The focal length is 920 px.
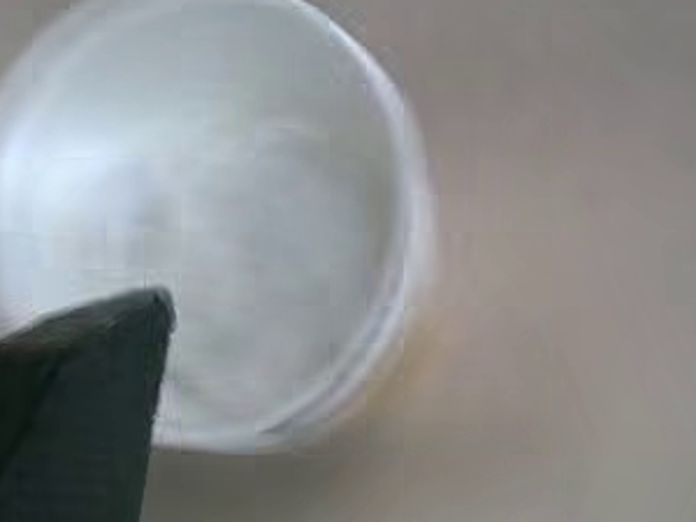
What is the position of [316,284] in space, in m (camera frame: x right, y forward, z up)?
(-0.007, 0.220, -0.006)

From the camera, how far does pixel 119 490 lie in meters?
0.09

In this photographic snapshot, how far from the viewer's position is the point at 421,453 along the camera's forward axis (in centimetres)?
20.6

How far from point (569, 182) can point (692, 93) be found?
0.04 m

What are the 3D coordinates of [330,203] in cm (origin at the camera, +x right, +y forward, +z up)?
(-0.4, 22.3, 1.4)

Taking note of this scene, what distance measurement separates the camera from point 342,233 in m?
0.22

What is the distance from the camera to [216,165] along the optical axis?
22.5 cm

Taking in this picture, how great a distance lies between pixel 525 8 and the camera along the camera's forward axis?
232 millimetres

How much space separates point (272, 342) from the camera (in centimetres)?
21.7

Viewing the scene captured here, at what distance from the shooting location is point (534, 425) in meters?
0.20

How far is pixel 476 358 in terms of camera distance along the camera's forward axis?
8.29 inches

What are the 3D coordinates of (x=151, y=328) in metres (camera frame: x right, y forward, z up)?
(-0.020, 0.098, -0.007)

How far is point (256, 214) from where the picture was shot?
0.23 meters

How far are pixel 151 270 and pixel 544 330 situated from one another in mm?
93

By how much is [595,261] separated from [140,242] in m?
0.11

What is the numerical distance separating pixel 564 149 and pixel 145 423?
0.496ft

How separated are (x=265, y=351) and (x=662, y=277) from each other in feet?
0.31
